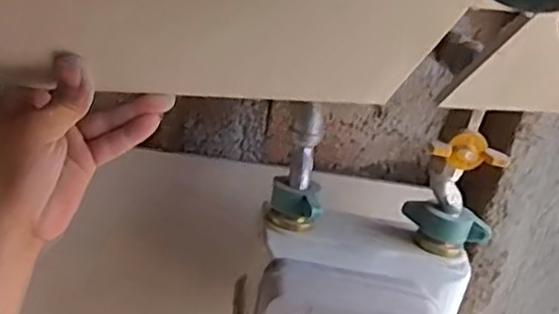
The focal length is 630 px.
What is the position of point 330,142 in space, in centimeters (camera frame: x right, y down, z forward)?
(5.1, -1.5, 67.7)

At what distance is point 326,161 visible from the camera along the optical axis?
689 millimetres

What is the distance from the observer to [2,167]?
35.2 centimetres

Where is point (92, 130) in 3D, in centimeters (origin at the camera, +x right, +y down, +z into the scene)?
(-12.6, -1.8, 41.3)

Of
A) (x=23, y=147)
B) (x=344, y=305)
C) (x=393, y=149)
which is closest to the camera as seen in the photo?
(x=23, y=147)

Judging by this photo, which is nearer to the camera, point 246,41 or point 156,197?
point 246,41

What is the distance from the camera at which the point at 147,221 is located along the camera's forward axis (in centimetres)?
76.0

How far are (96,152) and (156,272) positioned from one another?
0.394 meters

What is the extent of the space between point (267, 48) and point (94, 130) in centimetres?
13.1

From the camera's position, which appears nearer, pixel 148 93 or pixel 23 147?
pixel 23 147

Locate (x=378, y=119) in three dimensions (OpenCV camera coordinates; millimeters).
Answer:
(99, -38, 675)

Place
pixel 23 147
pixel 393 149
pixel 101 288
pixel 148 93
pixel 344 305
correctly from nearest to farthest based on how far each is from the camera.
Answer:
pixel 23 147 → pixel 148 93 → pixel 344 305 → pixel 393 149 → pixel 101 288

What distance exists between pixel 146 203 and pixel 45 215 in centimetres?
37.8

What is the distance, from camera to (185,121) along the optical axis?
0.654 meters

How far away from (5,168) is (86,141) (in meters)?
0.071

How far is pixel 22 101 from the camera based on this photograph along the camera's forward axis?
1.259 ft

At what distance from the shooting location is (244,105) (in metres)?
0.661

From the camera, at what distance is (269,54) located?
0.442 meters

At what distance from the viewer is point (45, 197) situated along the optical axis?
0.371m

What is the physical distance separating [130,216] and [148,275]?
82 millimetres

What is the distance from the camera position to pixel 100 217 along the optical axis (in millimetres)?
741

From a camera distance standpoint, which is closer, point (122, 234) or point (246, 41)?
point (246, 41)

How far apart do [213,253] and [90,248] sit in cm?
15.3
